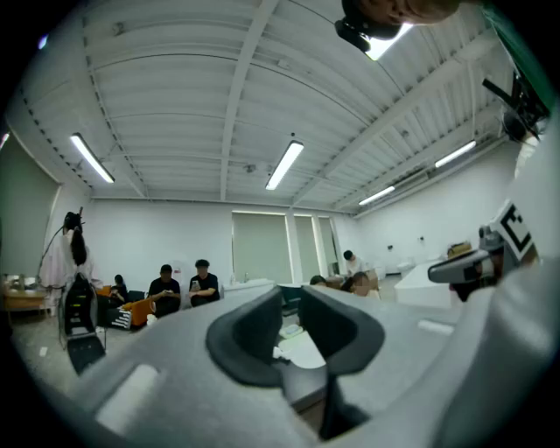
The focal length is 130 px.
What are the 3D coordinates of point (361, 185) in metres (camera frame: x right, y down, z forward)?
(2.078, -0.949, 3.302)

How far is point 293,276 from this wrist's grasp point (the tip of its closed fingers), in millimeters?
3418

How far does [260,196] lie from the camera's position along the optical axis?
10.569ft

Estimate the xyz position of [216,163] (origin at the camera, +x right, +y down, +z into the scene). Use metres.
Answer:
(-1.159, -0.955, 1.959)

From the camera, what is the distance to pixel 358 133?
1693 millimetres

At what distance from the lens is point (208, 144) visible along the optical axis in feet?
5.19

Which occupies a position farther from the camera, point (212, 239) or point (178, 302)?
point (212, 239)

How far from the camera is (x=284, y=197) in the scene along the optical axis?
3468mm

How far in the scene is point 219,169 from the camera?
6.924ft

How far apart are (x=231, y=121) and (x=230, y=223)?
7.258ft

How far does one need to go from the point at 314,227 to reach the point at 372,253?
8.313 feet

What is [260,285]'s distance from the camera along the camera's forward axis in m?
2.30

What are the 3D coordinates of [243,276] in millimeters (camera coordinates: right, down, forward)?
(-940, 1236, 2731)

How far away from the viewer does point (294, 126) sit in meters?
1.55

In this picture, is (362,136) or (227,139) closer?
(227,139)

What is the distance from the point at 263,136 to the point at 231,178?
114.8 cm

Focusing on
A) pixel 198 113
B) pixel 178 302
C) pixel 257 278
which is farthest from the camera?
pixel 257 278

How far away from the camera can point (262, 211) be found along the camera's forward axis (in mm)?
3440

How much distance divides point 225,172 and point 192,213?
1379mm

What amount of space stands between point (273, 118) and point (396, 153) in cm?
252.7

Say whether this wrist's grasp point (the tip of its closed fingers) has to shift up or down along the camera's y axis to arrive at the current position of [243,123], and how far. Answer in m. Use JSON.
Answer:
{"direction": "up", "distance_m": 1.262}

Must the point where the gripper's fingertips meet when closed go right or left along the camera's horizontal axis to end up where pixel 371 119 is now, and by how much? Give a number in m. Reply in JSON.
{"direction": "right", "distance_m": 1.210}

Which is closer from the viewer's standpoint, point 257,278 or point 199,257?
point 199,257

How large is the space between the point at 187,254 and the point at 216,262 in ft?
2.06

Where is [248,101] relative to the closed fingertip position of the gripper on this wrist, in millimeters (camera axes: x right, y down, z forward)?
(-420, -1367, 1037)

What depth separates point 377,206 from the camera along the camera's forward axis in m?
4.01

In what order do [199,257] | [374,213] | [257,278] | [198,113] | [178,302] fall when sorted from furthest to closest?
1. [374,213]
2. [257,278]
3. [199,257]
4. [178,302]
5. [198,113]
